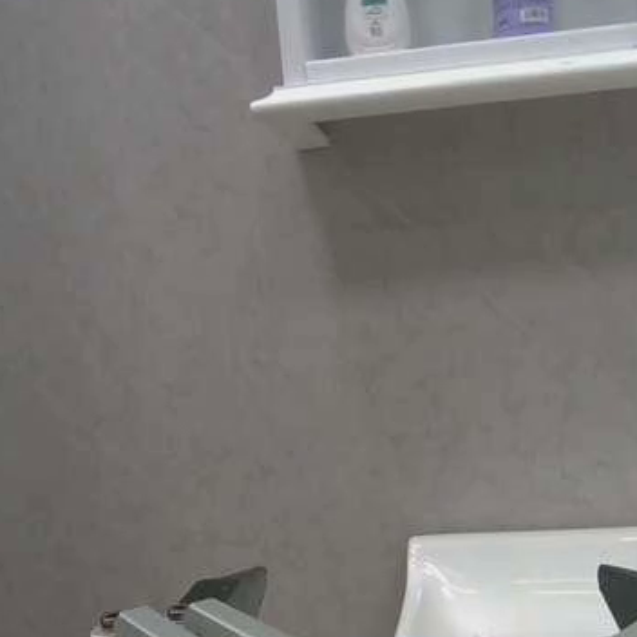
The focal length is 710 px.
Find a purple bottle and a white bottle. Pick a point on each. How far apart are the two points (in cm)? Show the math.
Purple bottle: at (529, 13), depth ≈ 52.8 cm
White bottle: at (377, 0), depth ≈ 52.8 cm
Difference across the image ≈ 11.4 cm
Depth difference = 52.8 − 52.8 = 0.0 cm
Distance = √(difference across the image² + depth difference²) = √(11.4² + 0.0²) = 11.4 cm
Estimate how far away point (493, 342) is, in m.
0.654
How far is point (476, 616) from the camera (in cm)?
63.9
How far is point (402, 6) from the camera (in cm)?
52.3
